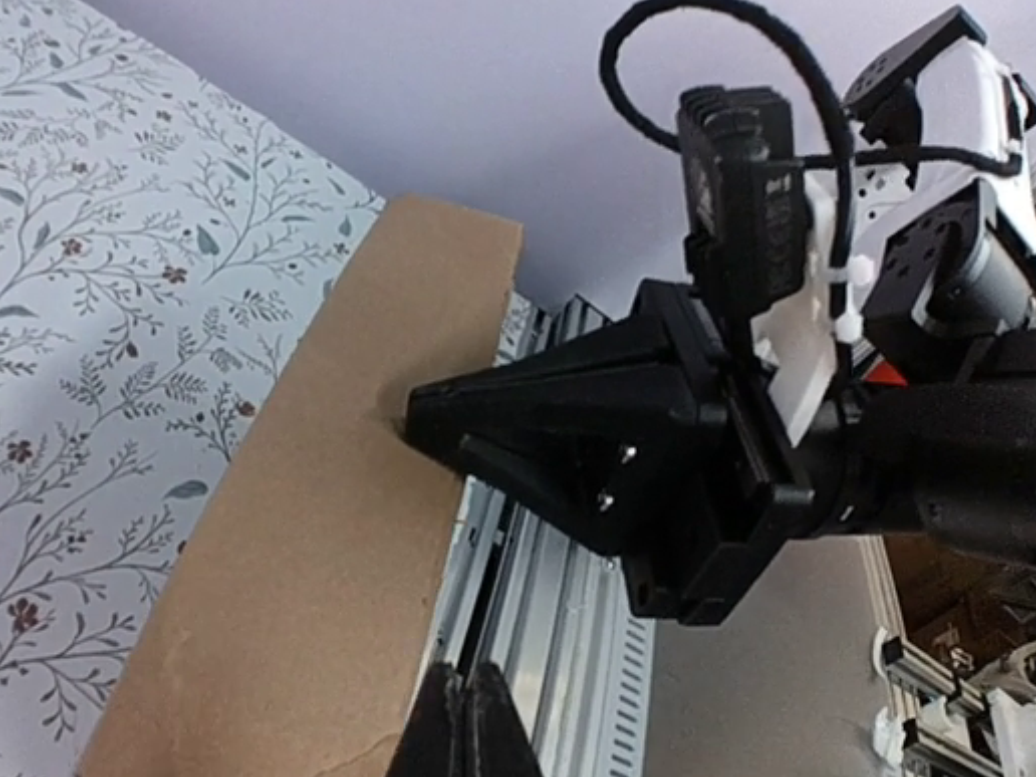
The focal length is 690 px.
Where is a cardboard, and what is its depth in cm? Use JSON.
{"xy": [260, 701], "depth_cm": 12.8}
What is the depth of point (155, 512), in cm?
32.5
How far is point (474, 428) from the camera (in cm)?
19.3
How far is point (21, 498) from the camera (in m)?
0.28
